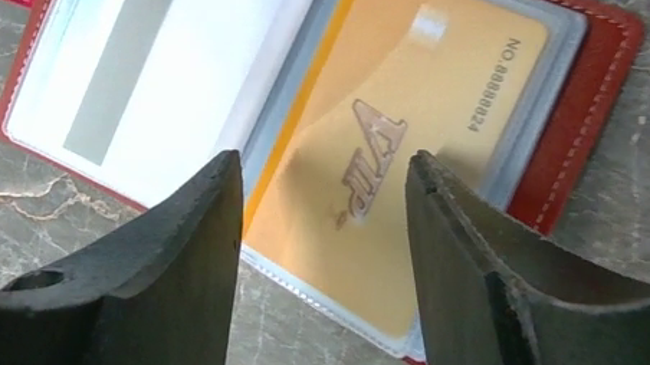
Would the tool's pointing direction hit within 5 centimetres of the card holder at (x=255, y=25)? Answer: Yes.
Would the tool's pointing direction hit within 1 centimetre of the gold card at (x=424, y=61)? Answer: No.
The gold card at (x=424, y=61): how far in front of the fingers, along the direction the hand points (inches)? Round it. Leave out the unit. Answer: 1
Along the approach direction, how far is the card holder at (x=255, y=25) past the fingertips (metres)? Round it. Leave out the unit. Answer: 0.04
